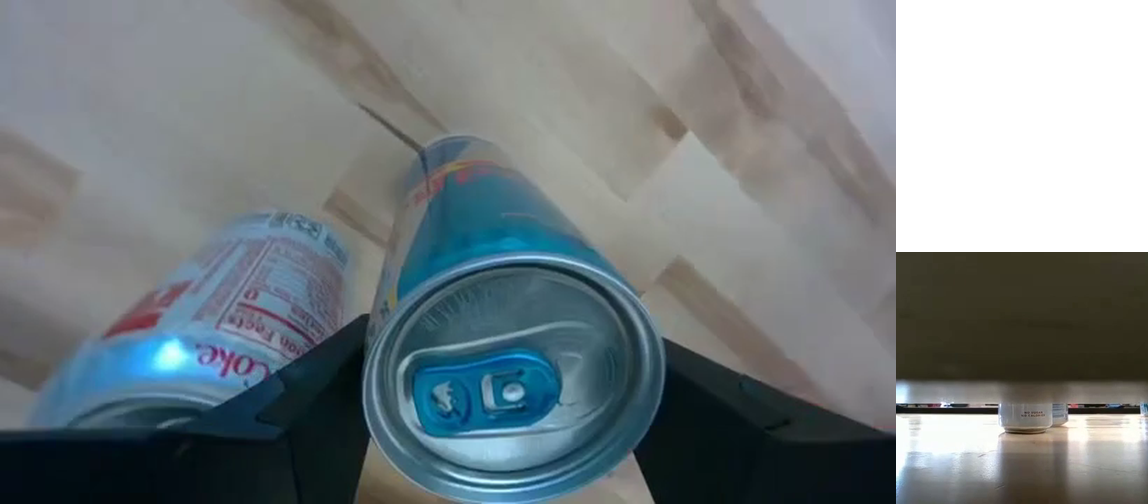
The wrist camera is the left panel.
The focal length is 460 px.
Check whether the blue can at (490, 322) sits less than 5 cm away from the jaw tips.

yes

